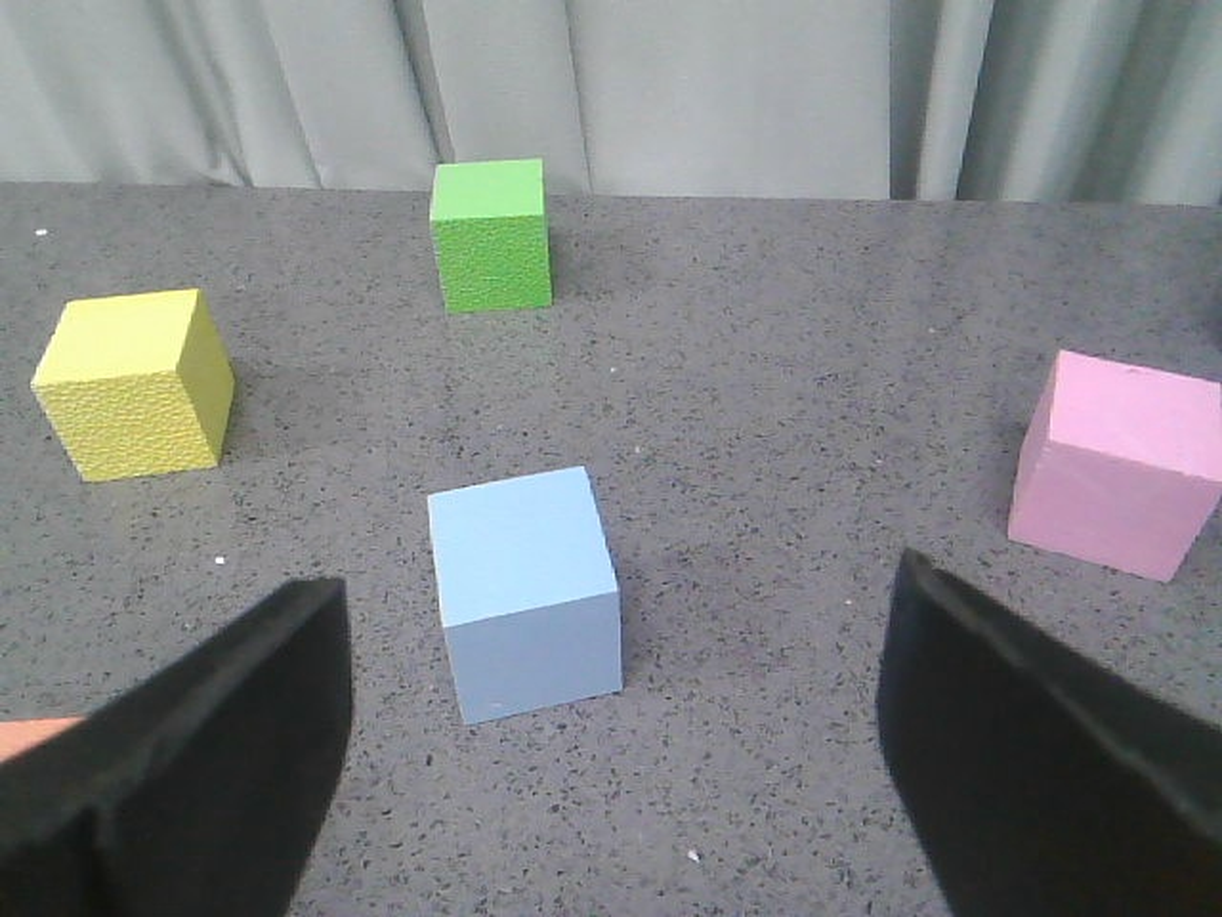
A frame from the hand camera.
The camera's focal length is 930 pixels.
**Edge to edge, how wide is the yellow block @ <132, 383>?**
9.1 cm

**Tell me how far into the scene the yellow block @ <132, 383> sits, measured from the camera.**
40.7 cm

